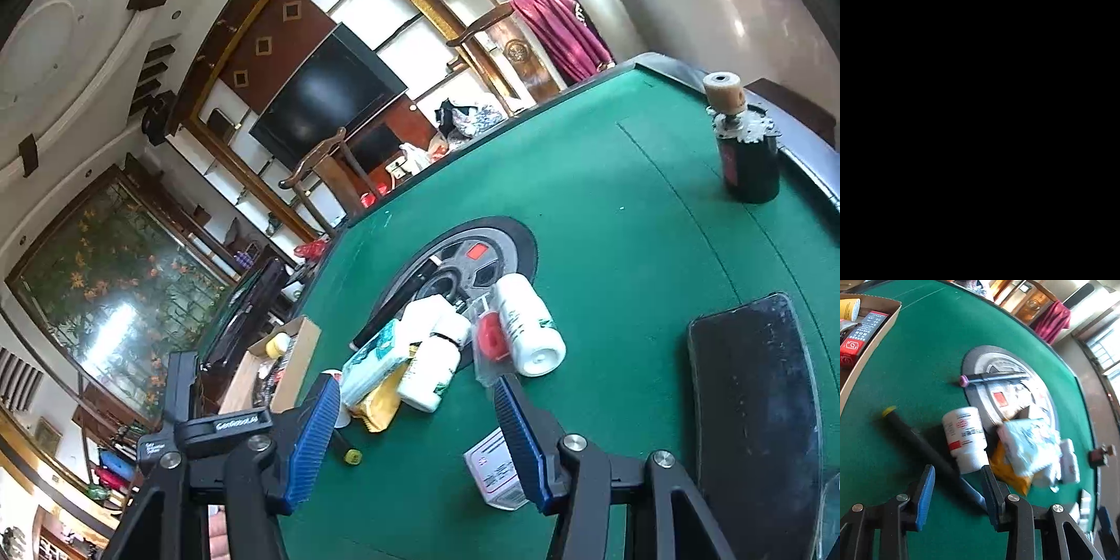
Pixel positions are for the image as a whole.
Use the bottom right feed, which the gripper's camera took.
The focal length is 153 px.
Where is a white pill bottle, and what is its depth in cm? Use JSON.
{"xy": [965, 438], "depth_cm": 12.5}
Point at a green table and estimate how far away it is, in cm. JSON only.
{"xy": [920, 354], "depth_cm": 17.4}
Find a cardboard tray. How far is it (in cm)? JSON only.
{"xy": [843, 400], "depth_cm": 10.2}
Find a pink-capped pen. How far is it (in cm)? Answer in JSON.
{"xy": [993, 377], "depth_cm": 19.8}
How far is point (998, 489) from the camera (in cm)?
8.2
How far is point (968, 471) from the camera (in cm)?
12.4
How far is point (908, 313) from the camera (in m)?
0.195
